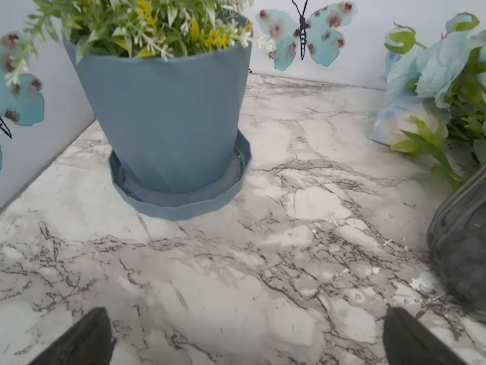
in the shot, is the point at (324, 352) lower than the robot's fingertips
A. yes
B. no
A. yes
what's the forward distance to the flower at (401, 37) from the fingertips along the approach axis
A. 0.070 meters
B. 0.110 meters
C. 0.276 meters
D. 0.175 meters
C. 0.276 meters
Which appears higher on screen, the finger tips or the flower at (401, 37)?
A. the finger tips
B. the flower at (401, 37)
B. the flower at (401, 37)
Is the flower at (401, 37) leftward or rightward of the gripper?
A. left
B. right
B. right
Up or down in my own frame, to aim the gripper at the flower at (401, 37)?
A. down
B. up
B. up
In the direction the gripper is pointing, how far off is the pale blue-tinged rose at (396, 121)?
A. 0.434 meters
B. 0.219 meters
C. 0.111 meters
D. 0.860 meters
B. 0.219 meters
